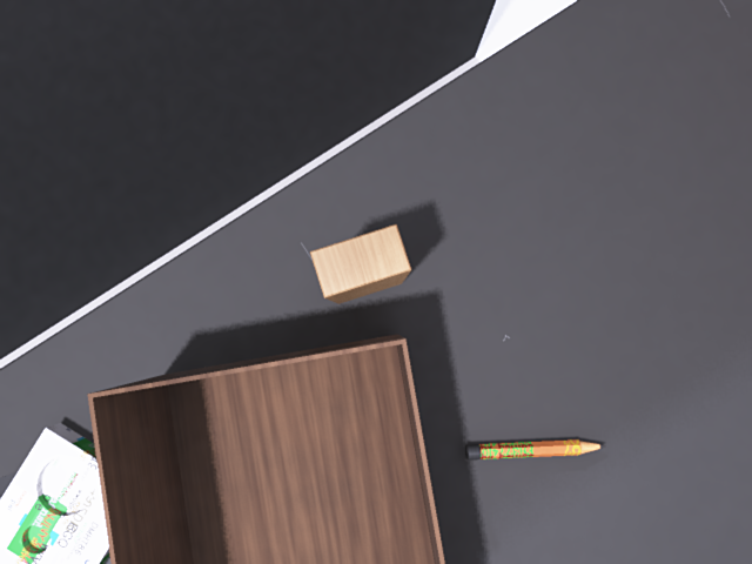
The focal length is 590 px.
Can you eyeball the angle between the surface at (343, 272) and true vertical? 90 deg
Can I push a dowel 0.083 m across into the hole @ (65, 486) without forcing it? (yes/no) No
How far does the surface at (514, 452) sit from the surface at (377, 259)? 0.198 m
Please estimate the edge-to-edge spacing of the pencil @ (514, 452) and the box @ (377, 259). 0.127 m
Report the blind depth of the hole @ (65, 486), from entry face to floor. 0.005 m
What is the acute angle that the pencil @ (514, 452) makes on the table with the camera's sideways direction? 3 deg
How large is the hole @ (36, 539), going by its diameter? 0.020 m
